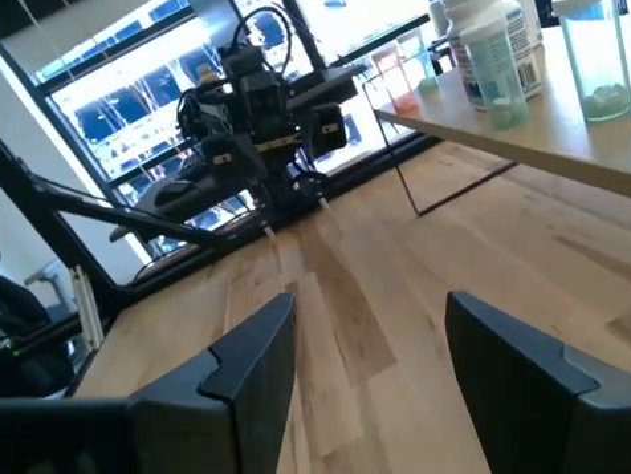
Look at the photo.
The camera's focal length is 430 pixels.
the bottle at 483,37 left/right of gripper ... right
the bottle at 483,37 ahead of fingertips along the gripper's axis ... 19.9 centimeters
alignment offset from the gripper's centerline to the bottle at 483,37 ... 8.1 centimeters right and 7.7 centimeters up
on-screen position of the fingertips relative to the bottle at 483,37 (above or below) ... below
